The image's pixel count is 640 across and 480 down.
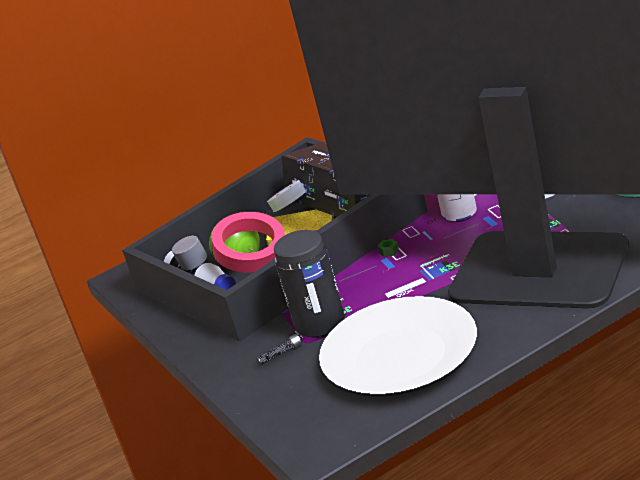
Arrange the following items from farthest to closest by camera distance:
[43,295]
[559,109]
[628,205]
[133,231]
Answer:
[43,295] > [133,231] > [628,205] > [559,109]

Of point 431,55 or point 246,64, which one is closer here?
point 431,55

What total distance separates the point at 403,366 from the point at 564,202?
1.382ft

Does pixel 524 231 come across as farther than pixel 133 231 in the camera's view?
No

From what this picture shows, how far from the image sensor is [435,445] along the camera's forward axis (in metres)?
2.792

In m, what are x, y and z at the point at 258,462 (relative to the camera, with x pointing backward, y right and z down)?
(-2.562, -0.124, 0.447)

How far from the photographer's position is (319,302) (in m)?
1.693

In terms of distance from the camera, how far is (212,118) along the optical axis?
7.382 ft

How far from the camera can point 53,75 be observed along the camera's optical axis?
207.4cm

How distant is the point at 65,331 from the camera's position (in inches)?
141.00

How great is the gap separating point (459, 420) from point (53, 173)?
1138mm

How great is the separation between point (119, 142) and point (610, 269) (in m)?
0.899

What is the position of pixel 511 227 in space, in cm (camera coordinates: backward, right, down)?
(-167.9, 25.2, -1.6)

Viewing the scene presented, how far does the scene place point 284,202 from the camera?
193.0 cm

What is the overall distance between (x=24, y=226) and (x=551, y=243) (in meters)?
2.840

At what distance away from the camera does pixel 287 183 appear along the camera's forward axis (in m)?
2.000

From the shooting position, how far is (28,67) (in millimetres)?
2048
